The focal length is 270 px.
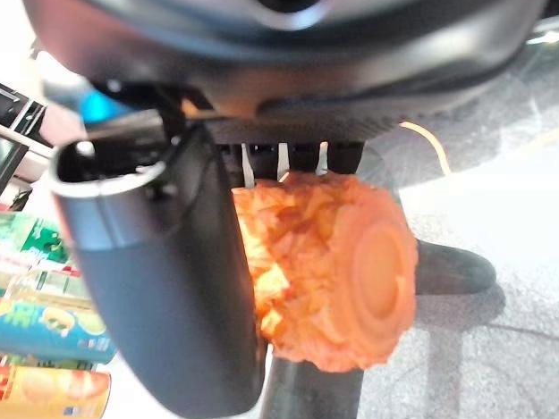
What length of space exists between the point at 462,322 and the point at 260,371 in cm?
11.8

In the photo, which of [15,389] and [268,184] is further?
[15,389]

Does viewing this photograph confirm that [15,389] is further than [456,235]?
Yes

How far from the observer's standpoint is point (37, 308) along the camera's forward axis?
1.117ft

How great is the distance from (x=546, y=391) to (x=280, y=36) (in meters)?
0.17

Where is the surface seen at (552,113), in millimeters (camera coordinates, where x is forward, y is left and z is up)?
(166, -167, 59)

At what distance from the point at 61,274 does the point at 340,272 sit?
18.48 inches

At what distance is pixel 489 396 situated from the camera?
0.406ft

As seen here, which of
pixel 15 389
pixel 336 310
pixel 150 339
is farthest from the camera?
pixel 15 389

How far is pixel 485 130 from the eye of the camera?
180 millimetres

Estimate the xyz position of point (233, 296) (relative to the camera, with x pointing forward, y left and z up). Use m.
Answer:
(0.065, 0.011, -0.021)

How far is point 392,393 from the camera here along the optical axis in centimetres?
15.0

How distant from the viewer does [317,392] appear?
176 mm

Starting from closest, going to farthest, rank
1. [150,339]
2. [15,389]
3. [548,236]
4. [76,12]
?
[76,12], [150,339], [548,236], [15,389]

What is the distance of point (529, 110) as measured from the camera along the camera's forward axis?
0.17 meters

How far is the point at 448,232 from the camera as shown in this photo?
164 millimetres

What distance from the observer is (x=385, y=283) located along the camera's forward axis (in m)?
0.11

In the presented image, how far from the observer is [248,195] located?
0.384ft

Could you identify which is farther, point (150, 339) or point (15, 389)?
point (15, 389)

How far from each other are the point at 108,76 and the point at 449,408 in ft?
0.61

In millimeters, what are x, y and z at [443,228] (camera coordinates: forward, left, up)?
(167, -101, -11)

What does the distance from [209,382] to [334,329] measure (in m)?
0.05

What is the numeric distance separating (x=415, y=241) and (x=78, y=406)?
422 mm
